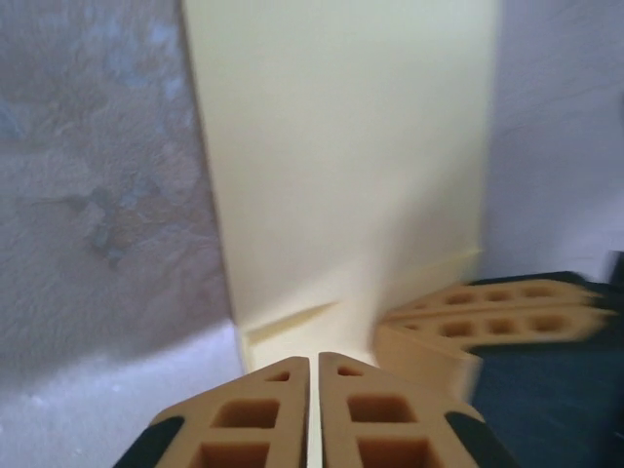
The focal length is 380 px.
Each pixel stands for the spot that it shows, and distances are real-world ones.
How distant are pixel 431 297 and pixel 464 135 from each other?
2.28 inches

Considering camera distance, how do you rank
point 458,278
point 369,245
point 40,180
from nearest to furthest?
point 40,180
point 369,245
point 458,278

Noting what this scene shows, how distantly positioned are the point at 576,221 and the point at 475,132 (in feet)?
0.29

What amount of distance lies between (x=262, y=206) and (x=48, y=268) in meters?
0.05

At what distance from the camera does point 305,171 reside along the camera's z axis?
103mm

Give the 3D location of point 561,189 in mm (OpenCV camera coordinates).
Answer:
(110, -18, 163)

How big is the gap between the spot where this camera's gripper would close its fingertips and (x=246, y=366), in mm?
28

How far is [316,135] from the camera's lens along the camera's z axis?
0.10 metres

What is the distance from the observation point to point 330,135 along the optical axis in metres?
0.10

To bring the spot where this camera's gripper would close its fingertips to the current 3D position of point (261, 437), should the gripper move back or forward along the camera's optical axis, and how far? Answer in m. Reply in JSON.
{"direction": "back", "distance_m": 0.035}

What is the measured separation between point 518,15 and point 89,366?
16.2 centimetres

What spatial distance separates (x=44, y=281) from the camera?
8.1cm

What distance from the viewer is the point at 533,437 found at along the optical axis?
96mm

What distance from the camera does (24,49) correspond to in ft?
0.23

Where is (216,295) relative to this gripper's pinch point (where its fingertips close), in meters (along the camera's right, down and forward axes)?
(-0.025, -0.017, 0.008)

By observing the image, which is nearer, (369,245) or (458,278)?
(369,245)

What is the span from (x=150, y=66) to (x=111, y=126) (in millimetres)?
15

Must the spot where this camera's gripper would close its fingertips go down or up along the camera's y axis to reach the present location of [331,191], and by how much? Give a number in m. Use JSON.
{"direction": "up", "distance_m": 0.046}

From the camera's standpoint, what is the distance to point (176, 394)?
10.5cm

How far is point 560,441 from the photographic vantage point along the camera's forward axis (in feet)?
0.31

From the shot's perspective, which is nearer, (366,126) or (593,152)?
(366,126)

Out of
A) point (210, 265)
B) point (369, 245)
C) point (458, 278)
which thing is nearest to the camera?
point (210, 265)

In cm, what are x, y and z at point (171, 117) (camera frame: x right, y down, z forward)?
(-3.0, -2.5, 8.4)

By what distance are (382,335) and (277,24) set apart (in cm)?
9.8

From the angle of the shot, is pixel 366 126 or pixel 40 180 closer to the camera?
pixel 40 180

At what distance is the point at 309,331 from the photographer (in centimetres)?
12.0

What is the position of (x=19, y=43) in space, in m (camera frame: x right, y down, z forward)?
(-0.053, -0.034, 0.068)
